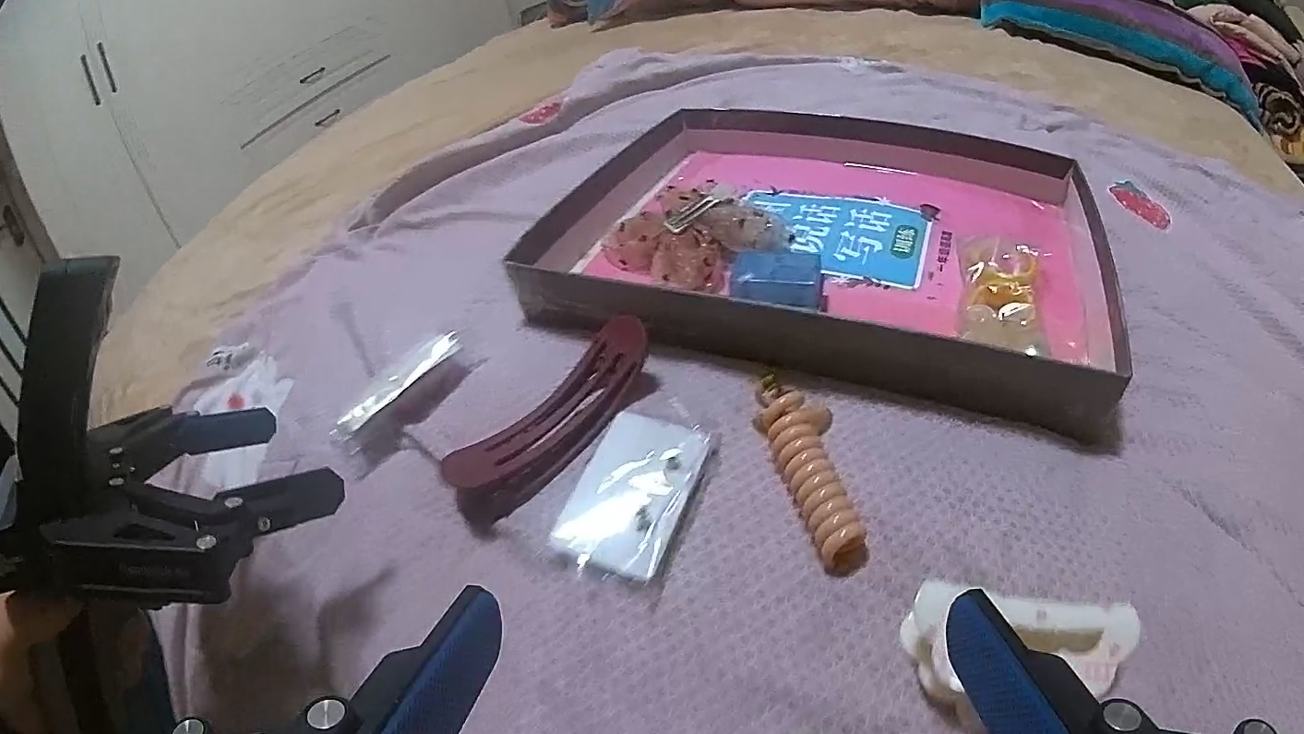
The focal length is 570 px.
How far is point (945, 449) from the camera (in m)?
0.21
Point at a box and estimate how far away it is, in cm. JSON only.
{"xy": [1069, 393], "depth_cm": 19.7}
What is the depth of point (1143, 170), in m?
0.36
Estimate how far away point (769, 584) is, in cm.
18.3
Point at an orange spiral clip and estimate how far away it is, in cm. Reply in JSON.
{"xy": [792, 422], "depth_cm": 21.5}
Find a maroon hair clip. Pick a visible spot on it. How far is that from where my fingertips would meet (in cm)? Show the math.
Where the fingertips would meet: pixel (728, 596), depth ≈ 12.9 cm
Maroon hair clip: pixel (499, 472), depth ≈ 21.2 cm
Forward = object depth − fingertip depth = 21.2 − 12.9 = 8.3 cm
Right of the fingertips ≈ -8.9 cm
Down from the fingertips ≈ -2.4 cm
Total distance = √(forward² + right² + down²) = √(8.3² + (-8.9)² + (-2.4)²) = 12.4 cm
